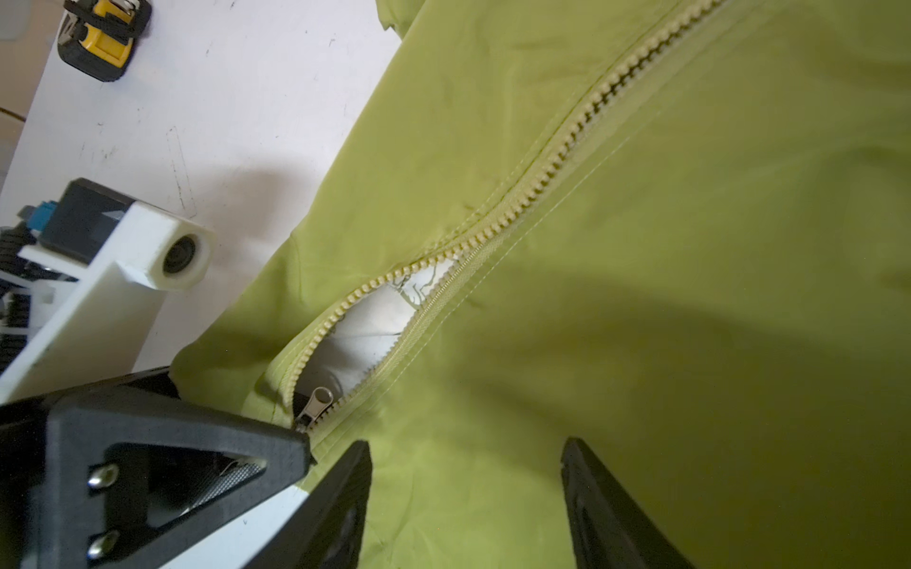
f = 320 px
does the gripper need to shift right to line up with the metal slider at <316, 401>

No

would 5.4 inches of forward travel leave the gripper short of the metal slider at <316, 401>

No

